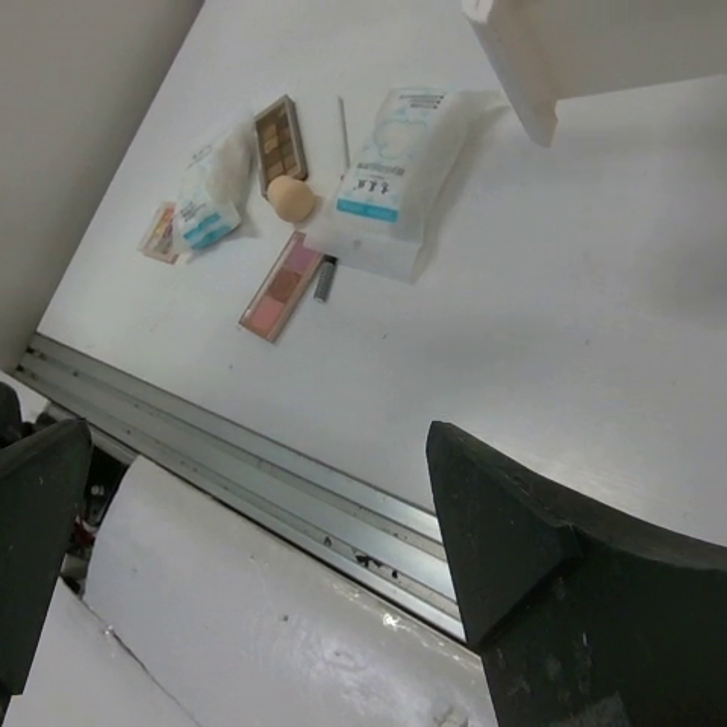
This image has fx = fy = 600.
> How much farther forward along the approach axis is the pink palette at pixel column 280, row 294 than the fingertips? Use cm.
31.8 cm.
> Estimate the left/right move needed to align the gripper with the pink palette at pixel column 280, row 294. Use cm.
Right 0.6 cm.
